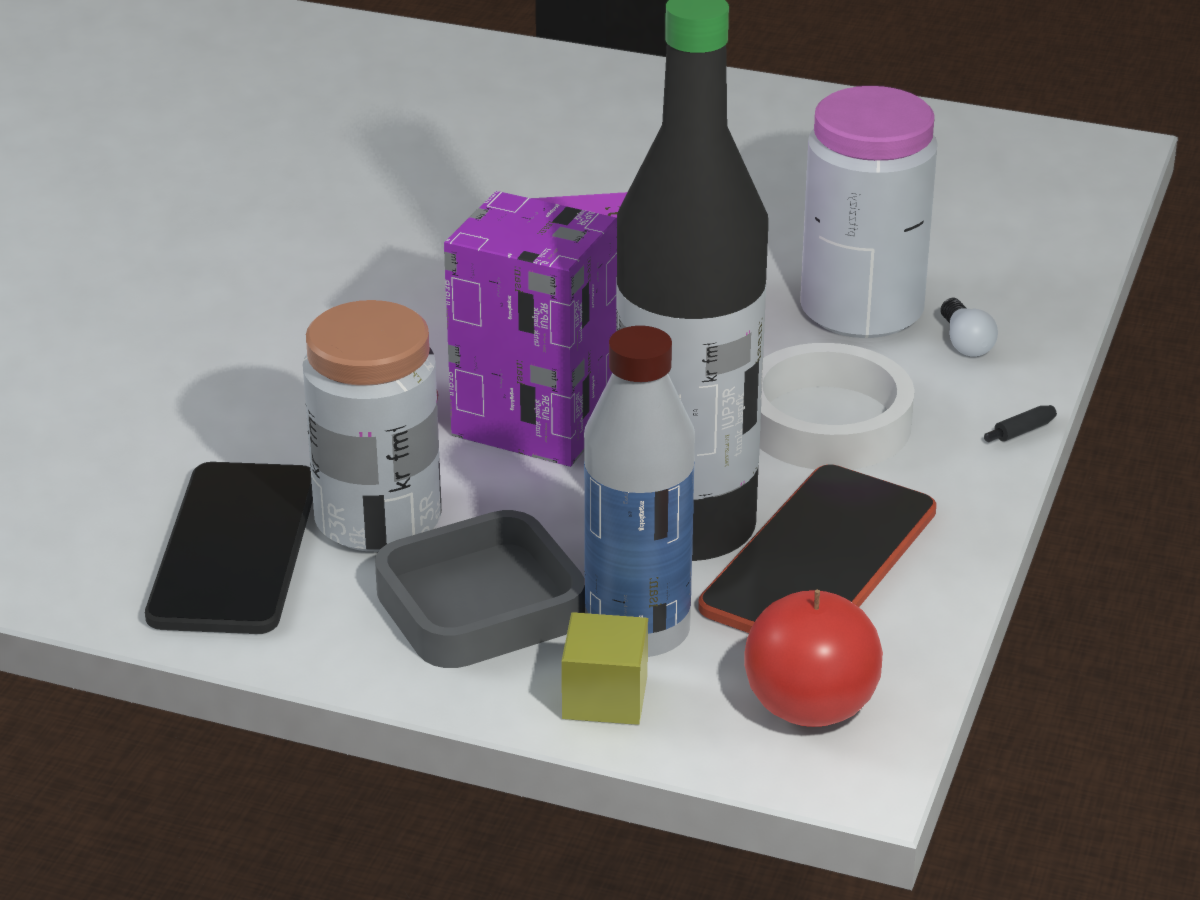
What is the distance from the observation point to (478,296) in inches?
55.61

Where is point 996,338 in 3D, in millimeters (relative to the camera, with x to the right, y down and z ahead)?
(234, -66, 1534)

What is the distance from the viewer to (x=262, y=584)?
1.35 m

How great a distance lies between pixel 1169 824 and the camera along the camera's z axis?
229.0 cm

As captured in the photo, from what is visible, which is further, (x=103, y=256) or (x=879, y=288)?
(x=103, y=256)

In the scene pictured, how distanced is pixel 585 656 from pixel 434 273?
0.44 meters

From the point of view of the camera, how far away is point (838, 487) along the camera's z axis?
1.42 metres

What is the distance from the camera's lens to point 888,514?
1398mm

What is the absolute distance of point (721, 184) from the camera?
1269 mm

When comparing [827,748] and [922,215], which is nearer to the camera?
[827,748]

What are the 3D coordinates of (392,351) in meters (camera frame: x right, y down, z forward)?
(-0.105, -0.050, 1.322)

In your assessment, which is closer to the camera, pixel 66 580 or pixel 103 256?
pixel 66 580

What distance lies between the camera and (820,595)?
1.25 metres

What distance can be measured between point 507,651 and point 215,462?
229mm

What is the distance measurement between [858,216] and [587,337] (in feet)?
0.63

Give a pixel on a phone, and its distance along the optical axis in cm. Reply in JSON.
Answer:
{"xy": [232, 549], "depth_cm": 137.3}

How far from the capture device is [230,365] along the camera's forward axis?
153.6 cm

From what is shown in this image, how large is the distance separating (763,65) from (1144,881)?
159.5 centimetres
